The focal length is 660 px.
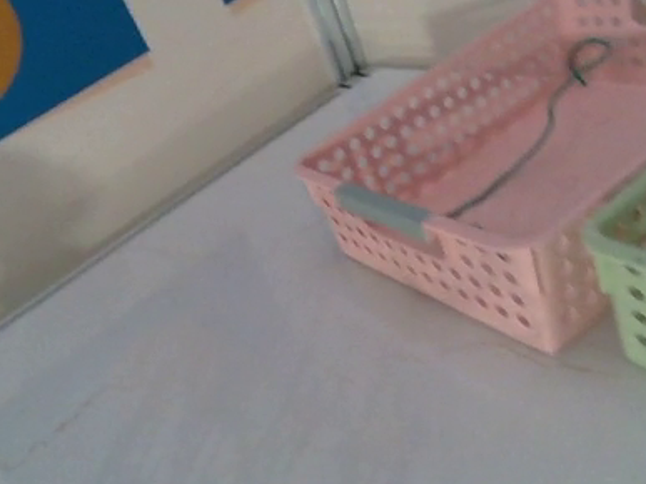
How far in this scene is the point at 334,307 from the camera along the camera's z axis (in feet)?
1.47

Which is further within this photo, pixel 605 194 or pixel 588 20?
pixel 588 20

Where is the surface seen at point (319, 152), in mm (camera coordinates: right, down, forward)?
(-3, -61, 461)

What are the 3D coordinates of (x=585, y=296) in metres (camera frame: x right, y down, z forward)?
(0.131, 0.028, 0.334)

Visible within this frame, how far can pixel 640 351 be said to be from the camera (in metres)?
0.31

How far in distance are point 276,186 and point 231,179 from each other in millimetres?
73

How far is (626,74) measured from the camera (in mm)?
537

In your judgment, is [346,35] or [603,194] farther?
[346,35]

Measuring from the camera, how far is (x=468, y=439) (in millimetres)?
322

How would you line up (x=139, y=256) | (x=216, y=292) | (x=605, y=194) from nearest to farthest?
(x=605, y=194), (x=216, y=292), (x=139, y=256)

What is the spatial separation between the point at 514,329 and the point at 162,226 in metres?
0.41

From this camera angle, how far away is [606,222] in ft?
0.96

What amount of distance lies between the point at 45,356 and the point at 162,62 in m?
0.37

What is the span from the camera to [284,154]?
0.69 metres

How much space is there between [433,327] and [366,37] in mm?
545

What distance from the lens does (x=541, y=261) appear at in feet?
1.00

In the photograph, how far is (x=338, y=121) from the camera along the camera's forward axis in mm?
710

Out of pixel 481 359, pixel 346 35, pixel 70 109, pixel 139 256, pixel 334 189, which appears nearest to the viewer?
pixel 481 359

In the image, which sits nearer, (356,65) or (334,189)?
(334,189)

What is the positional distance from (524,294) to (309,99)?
59.6 cm

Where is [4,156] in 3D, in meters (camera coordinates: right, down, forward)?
(-0.328, -0.089, 0.664)

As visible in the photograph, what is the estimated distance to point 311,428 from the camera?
1.197 feet

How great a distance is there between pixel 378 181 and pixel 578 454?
256 mm
